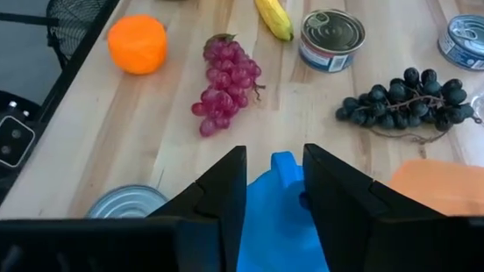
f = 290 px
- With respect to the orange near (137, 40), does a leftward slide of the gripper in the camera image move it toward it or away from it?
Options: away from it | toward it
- toward it
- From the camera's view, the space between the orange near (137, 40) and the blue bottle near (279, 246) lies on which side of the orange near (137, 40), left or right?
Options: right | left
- right
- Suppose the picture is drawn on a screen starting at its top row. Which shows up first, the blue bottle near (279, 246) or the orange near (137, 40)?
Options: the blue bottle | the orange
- the orange
